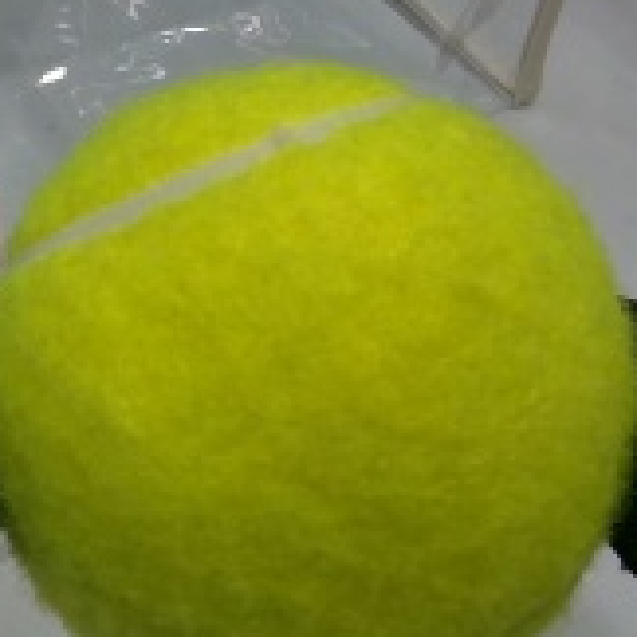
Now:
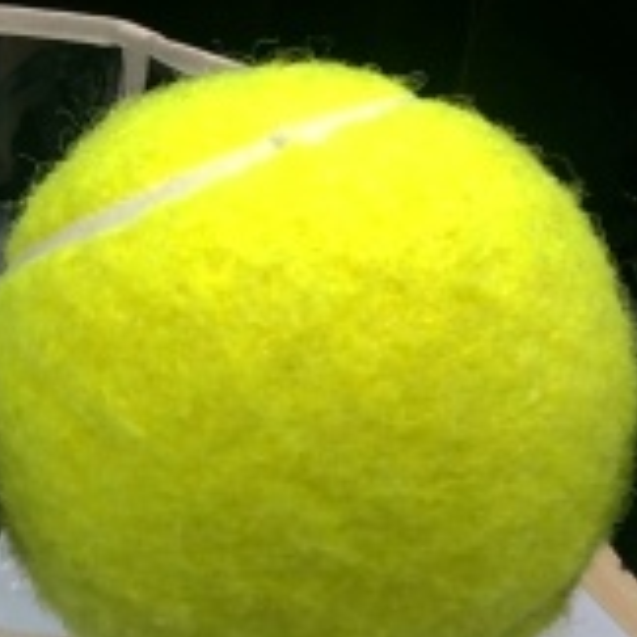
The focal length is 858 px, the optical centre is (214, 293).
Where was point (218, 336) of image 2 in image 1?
moved
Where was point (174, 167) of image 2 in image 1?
moved
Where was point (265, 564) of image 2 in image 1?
moved
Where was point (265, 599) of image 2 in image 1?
moved
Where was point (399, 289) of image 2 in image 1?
moved
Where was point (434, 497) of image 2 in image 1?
moved
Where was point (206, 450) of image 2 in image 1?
moved
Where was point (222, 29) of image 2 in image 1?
out of view
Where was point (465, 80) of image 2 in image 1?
out of view
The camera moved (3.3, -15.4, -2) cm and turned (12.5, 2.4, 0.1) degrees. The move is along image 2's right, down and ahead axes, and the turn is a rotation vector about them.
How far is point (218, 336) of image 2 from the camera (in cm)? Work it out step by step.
Same point in image 1: it moved, so can't triangulate
Depth by eye ≈ 6.3 cm
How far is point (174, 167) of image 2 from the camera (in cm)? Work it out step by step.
Same point in image 1: it moved, so can't triangulate
Depth by eye ≈ 7.0 cm
